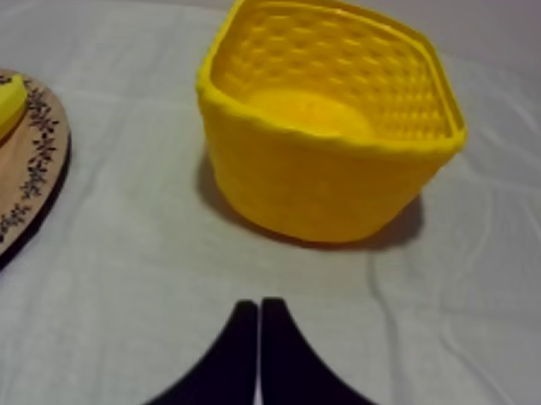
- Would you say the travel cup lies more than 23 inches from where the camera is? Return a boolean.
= No travel cup visible.
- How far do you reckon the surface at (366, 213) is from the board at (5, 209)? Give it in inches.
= 10.1
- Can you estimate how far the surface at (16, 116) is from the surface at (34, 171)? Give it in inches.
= 2.7
